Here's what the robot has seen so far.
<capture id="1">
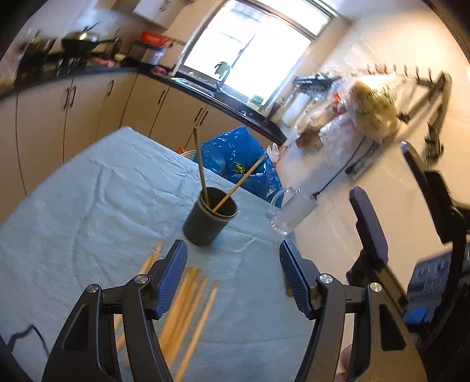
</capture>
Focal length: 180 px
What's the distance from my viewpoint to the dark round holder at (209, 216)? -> ~12.7 inches
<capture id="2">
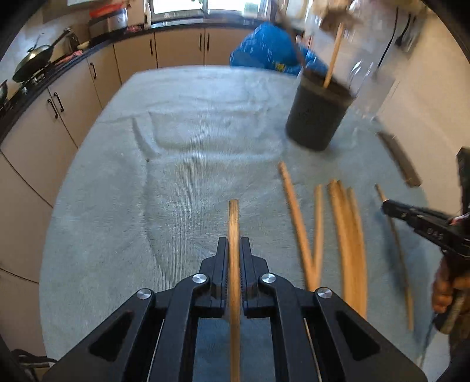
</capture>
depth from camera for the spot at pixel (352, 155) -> ~10.1 inches
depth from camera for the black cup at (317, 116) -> ~7.7 inches
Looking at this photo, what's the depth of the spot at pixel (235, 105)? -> ~11.0 inches
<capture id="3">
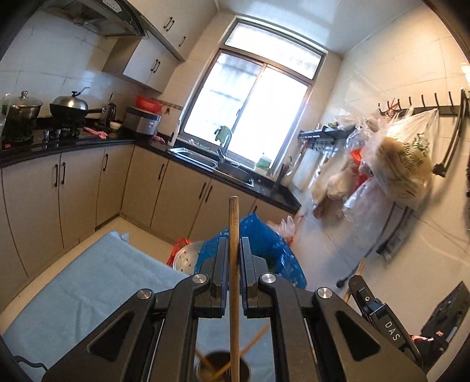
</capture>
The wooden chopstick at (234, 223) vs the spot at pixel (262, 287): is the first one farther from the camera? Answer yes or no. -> yes
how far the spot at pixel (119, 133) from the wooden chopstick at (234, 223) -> ~59.8 inches
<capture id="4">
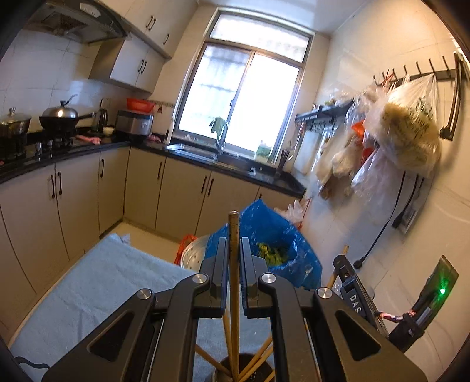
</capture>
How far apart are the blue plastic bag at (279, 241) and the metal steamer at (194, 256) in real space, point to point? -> ~14.5 inches
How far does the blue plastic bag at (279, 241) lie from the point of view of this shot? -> ~27.9 inches
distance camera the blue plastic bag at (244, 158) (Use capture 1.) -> ~34.7 inches
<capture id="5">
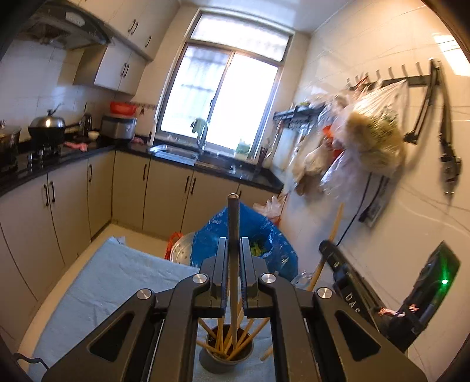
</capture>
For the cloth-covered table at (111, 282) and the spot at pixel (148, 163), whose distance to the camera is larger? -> the spot at pixel (148, 163)
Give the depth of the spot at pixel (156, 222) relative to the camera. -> ~57.9 inches
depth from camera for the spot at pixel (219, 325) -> ~9.5 inches
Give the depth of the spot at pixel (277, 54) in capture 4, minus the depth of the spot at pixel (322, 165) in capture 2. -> 48.7 inches
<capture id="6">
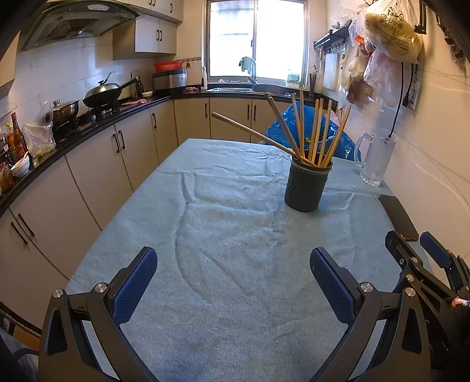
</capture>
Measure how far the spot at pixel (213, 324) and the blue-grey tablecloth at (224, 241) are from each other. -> ~5.2 inches
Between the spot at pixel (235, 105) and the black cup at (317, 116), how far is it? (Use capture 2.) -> ~5.6 inches
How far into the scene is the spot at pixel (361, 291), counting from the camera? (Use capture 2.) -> ~5.4 inches
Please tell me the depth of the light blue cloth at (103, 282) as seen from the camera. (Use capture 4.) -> ~10.7 inches
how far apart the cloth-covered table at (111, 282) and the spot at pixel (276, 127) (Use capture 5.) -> ~66.6 inches
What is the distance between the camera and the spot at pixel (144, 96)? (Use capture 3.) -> ~63.5 inches
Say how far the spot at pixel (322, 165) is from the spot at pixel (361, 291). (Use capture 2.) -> ~6.8 inches
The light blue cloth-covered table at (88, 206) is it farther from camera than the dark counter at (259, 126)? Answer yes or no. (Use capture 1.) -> no
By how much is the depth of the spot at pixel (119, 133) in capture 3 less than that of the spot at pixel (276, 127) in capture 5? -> 16.3 inches
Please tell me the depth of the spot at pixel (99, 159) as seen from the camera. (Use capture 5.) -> ~40.7 inches
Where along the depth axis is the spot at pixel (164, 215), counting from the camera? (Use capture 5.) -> ~57.0 inches
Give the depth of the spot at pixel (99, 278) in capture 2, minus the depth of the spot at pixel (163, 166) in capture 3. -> -47.2 inches
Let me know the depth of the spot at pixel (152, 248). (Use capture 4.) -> ~52.4 inches
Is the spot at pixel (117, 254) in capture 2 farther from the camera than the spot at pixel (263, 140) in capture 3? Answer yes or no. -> no
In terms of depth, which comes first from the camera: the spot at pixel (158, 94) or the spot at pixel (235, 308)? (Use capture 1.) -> the spot at pixel (235, 308)
